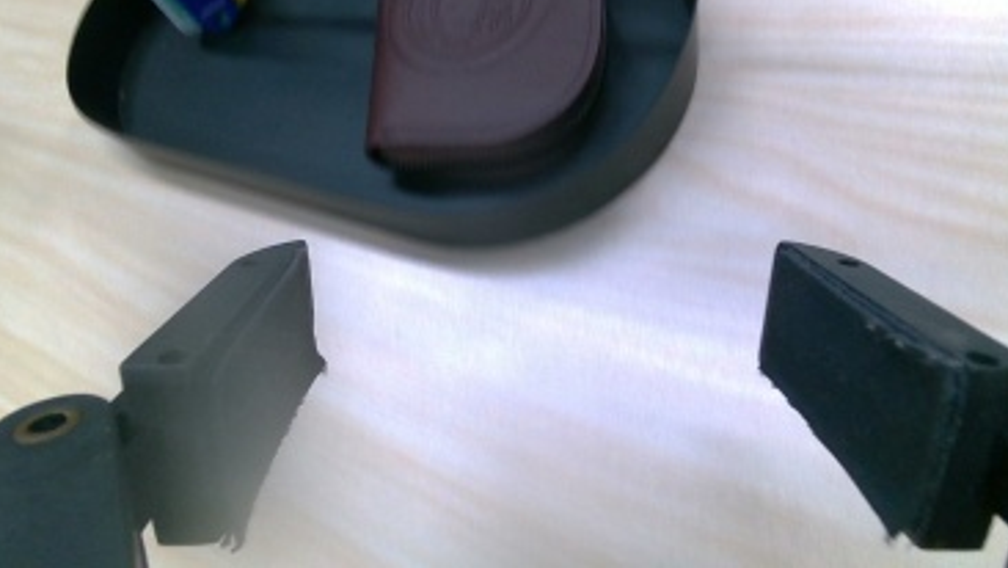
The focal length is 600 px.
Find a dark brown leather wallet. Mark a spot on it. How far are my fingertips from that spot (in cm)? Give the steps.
Where the fingertips would meet: at (530, 282), depth ~ 11.2 cm
Dark brown leather wallet: at (486, 31), depth ~ 20.7 cm
Forward = object depth - fingertip depth = 20.7 - 11.2 = 9.5 cm
Right of the fingertips ~ -0.8 cm
Down from the fingertips ~ -8.0 cm
Straight-line distance = sqrt(forward**2 + right**2 + down**2) = sqrt(9.5**2 + (-0.8)**2 + (-8.0)**2) = 12.4 cm
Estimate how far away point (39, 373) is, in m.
0.247
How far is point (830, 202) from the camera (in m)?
0.177
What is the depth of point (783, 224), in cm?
17.9
